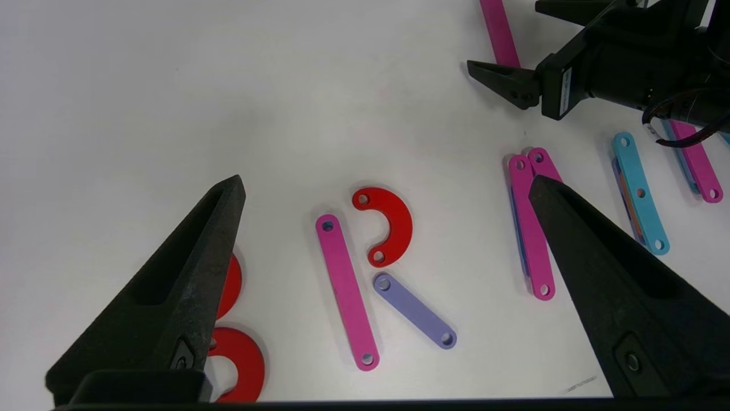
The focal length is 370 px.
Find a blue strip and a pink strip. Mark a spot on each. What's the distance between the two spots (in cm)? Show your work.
Blue strip: at (627, 154), depth ≈ 34.5 cm
Pink strip: at (343, 280), depth ≈ 30.2 cm
Gap in the image plane ≈ 28.8 cm
Depth gap = 34.5 - 30.2 = 4.3 cm
Total distance = √(gap in the image plane² + depth gap²) = √(28.8² + 4.3²) = 29.1 cm
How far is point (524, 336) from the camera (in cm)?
32.5
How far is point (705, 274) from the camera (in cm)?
35.1
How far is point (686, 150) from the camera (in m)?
0.35
